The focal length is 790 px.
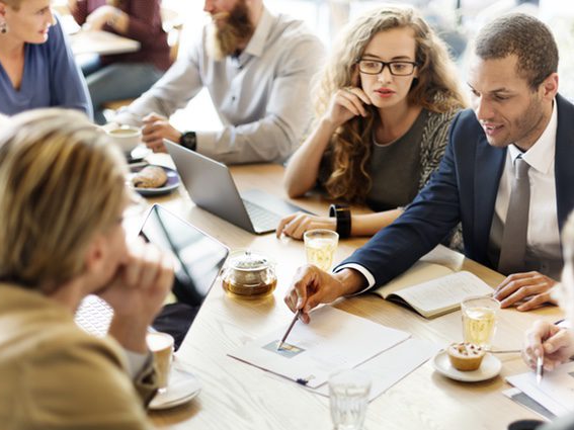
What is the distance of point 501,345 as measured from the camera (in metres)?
1.59

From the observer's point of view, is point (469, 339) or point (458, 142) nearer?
point (469, 339)

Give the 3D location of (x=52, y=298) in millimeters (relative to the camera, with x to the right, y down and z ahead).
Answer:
(-295, 106, 991)

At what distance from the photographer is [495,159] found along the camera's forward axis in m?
2.11

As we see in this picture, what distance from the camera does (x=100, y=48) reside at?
4052mm

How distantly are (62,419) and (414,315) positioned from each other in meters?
1.04

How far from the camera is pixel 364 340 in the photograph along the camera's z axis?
5.29 feet

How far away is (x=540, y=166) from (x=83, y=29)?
3.14m

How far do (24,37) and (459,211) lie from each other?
1611 mm

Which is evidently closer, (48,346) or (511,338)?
(48,346)

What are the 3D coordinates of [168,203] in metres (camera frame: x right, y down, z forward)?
(-0.36, -0.03, 2.41)

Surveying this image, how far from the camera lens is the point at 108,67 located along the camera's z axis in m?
4.32

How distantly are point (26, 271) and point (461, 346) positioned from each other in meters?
0.86

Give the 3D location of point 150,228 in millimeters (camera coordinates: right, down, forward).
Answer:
(-326, 31, 1882)

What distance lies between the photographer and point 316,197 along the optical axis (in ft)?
8.41

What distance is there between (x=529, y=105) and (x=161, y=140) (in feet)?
4.32

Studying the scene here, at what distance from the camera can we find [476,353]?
57.9 inches

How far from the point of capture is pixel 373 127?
8.53 feet

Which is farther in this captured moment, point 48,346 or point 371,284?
point 371,284

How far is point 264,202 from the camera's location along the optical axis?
2456 millimetres

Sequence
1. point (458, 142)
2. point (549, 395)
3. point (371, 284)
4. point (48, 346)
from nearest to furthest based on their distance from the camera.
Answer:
point (48, 346) < point (549, 395) < point (371, 284) < point (458, 142)

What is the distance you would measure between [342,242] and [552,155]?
59 centimetres

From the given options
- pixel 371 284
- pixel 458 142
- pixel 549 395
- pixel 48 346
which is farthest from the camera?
pixel 458 142
